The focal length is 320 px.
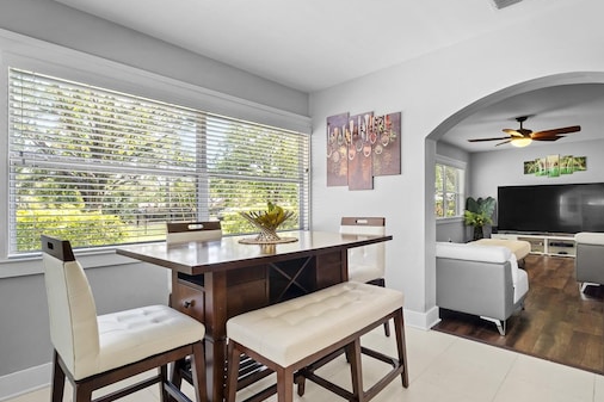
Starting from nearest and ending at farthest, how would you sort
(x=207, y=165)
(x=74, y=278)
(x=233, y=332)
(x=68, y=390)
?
(x=74, y=278), (x=233, y=332), (x=68, y=390), (x=207, y=165)

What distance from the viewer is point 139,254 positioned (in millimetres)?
1587

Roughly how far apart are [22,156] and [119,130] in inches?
25.6

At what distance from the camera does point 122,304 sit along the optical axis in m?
2.48

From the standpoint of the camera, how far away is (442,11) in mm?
2473

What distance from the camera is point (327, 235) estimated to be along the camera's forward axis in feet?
7.94

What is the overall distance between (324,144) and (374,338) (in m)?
2.26

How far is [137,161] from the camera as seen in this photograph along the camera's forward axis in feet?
8.76

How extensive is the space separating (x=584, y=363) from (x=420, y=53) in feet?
9.43

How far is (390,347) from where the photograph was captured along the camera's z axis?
2.61 metres

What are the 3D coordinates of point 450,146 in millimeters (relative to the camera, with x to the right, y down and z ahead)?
(3383, -1228, 7403)

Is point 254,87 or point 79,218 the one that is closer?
point 79,218

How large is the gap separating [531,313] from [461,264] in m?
1.13

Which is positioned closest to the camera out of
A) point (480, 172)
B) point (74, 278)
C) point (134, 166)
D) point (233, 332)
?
point (74, 278)

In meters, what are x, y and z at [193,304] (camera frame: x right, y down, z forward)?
(-0.57, 0.55, 1.69)

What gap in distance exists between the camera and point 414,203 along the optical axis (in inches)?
124

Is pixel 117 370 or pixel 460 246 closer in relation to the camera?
pixel 117 370

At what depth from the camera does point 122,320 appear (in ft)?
4.97

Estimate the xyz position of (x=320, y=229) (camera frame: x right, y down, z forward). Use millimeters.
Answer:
(236, 365, 4019)

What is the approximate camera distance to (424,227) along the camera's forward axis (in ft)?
10.1

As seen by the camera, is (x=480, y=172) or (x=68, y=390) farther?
(x=480, y=172)

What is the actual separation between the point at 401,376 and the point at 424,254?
1313mm

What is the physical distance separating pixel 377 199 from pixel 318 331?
2269 millimetres
